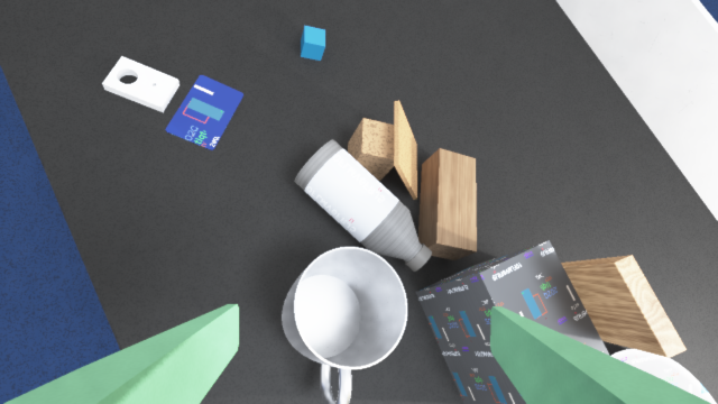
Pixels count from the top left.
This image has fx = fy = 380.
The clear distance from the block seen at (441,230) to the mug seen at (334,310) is 0.093 m.
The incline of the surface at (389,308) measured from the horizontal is 89 deg.
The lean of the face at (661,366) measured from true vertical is 61 deg.
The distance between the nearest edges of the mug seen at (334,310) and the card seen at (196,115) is 0.175 m.
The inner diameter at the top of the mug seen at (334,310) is 0.092 m.
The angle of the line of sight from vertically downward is 28 deg.
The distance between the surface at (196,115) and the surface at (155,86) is 0.050 m.
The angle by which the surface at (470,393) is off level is 90 deg.
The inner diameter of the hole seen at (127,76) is 0.020 m.
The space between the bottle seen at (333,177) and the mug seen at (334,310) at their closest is 0.036 m.
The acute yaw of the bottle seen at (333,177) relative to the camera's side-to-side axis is 39 deg.
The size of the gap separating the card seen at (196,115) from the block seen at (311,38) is 0.100 m.
